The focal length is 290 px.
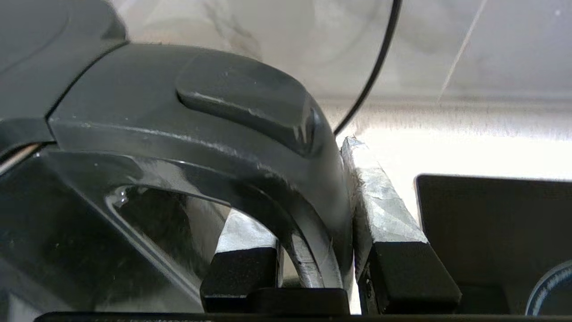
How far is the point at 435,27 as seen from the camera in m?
0.258

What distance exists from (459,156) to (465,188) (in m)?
0.042

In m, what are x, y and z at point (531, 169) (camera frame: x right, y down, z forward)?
(0.267, 0.005, 0.317)

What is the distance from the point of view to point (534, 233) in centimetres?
27.8

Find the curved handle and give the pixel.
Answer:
(250,147)

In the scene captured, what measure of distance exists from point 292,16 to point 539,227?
0.311m

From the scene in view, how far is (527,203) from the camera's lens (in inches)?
11.66

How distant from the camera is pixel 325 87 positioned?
32.5cm

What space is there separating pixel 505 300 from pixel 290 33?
1.006ft

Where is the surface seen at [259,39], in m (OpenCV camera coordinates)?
(-0.028, -0.123, 0.286)

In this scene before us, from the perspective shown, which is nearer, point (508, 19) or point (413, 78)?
point (508, 19)

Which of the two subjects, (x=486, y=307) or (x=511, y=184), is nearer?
(x=486, y=307)

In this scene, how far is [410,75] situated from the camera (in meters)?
0.301

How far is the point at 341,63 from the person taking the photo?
29.9cm

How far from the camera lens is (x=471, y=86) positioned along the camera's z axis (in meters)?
0.304

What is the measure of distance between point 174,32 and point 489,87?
32.8 cm

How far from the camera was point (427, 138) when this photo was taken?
0.345 meters
